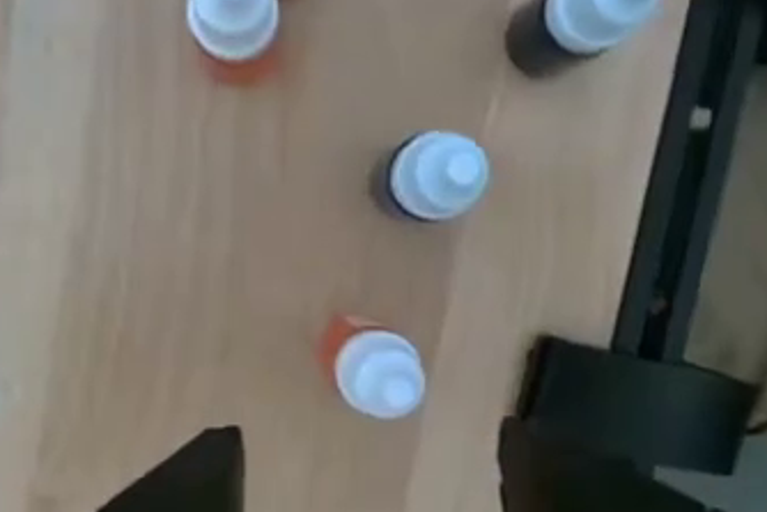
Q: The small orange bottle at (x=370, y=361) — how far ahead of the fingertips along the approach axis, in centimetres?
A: 3.7
